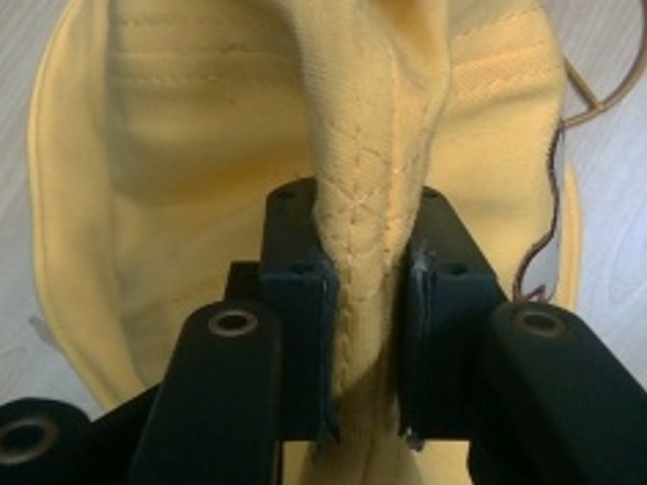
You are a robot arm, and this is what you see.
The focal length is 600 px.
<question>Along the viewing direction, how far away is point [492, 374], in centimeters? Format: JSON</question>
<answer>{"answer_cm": 7.2}</answer>
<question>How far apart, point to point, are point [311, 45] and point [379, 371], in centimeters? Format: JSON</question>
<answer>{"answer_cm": 5.0}</answer>
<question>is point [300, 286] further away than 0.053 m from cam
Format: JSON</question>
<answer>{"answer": true}</answer>
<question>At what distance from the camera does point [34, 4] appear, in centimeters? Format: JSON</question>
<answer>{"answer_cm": 39.4}</answer>
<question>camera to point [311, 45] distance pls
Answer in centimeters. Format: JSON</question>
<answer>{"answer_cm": 8.6}</answer>
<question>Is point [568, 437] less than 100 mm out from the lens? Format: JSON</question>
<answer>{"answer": true}</answer>
